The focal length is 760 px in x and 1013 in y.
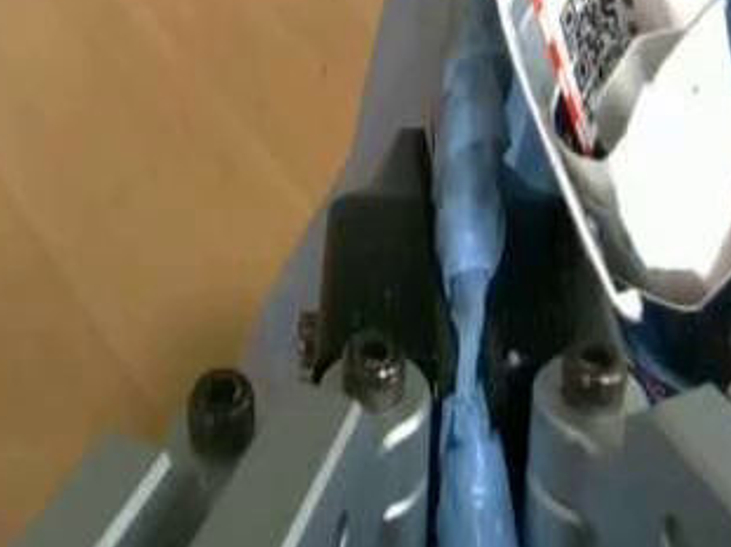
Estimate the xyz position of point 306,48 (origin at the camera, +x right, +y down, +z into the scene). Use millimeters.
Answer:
(-44, -132, 581)

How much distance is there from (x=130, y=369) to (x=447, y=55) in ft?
1.240

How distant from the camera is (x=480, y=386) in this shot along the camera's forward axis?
105mm

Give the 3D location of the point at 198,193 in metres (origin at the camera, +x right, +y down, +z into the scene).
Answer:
(-0.112, -0.041, 0.512)

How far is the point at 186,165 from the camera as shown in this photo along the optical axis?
519 mm

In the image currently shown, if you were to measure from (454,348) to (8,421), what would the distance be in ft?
1.299

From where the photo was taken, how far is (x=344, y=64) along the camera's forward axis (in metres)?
0.579

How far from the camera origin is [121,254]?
485mm

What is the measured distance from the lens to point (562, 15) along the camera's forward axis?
114mm

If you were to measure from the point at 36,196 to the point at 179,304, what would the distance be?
112mm

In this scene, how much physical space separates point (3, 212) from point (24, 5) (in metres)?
0.142

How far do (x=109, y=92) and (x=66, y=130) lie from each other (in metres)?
0.037

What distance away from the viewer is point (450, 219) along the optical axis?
0.105 meters

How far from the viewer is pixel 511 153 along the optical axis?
0.365 ft

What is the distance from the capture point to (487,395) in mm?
104

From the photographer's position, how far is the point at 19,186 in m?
0.493

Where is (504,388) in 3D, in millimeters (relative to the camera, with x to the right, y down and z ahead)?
(19, 11, 104)
